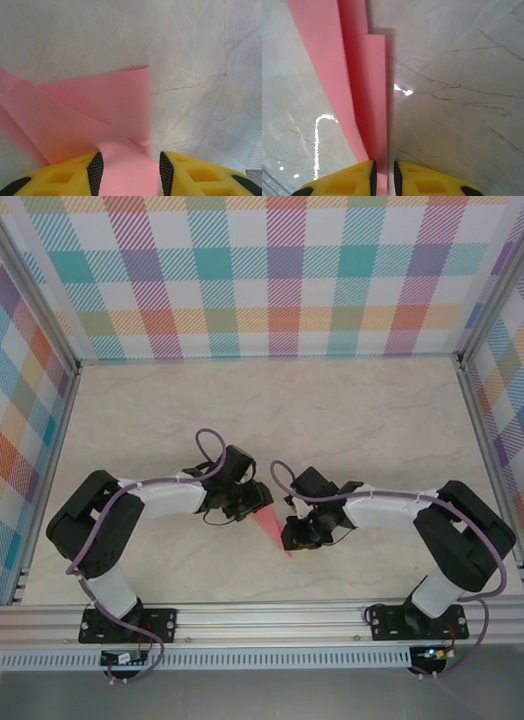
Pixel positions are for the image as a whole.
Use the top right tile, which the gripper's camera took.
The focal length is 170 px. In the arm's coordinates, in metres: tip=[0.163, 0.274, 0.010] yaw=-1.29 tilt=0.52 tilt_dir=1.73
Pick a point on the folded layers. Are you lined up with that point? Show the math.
Folded layers: pixel (372, 99)
Where the gripper would land: (386, 167)
Gap right in the image ~ -0.007 m
Gap up in the image ~ 0.038 m
Image right, in the arm's axes = (cos(yaw), sin(yaw)) = (cos(-1.29), sin(-1.29)) = (0.277, -0.961)
Image up, in the arm's axes = (-sin(yaw), cos(yaw)) = (0.961, 0.277)
Move = gap right * image right + gap up * image up = -0.007 * (0.277, -0.961) + 0.038 * (0.961, 0.277) = (0.035, 0.017) m
Goal = tip + move = (0.163, 0.274) + (0.035, 0.017) = (0.198, 0.291) m
Length of the move = sqrt(0.035**2 + 0.017**2) = 0.039 m
Lined up (within 0.02 m)? 0.039 >= 0.02, so no
